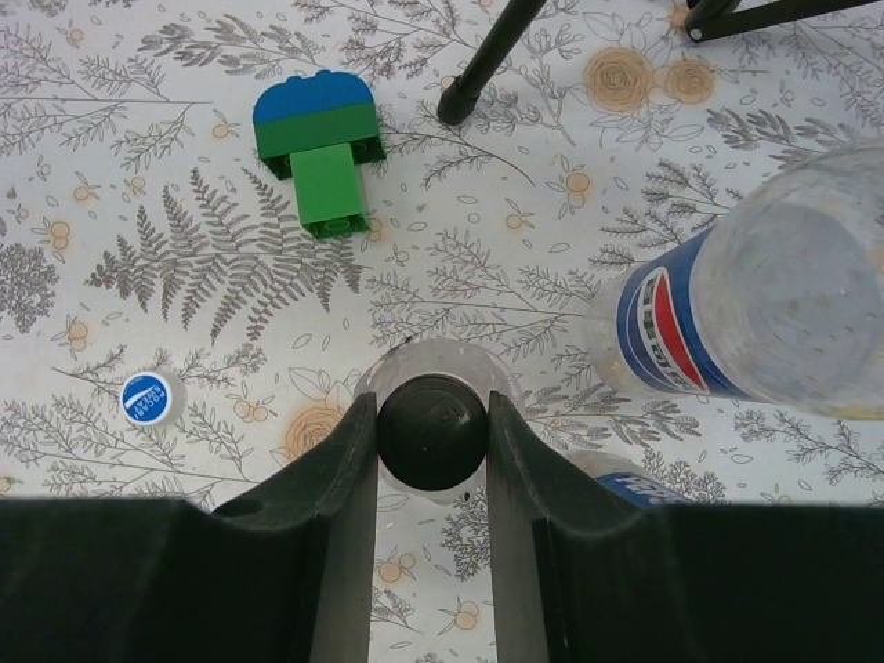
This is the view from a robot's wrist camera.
Query: To swap the places of the bottle at (x=763, y=311) and the black cap at (x=434, y=417), which way in the image must the bottle at (x=763, y=311) move, left or right?
A) left
B) right
Result: A) left
Query: Horizontally speaking, is the black cap at (x=434, y=417) between the bottle at (x=763, y=311) and the left edge of the image?
A) yes
B) no
Result: A) yes
